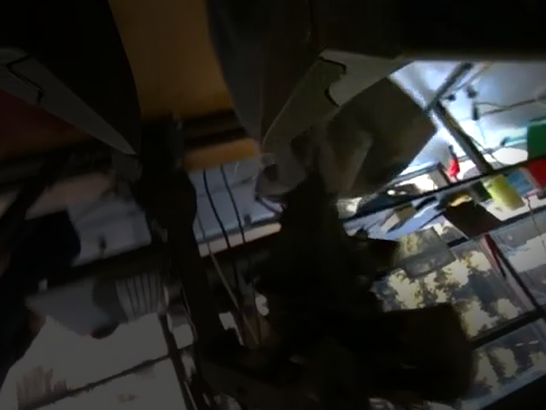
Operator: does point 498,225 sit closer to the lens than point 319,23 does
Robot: no
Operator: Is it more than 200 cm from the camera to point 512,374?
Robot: yes
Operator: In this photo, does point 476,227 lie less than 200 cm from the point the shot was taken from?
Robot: no
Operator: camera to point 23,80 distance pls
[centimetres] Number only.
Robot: 6
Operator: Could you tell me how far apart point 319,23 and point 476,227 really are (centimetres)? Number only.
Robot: 292
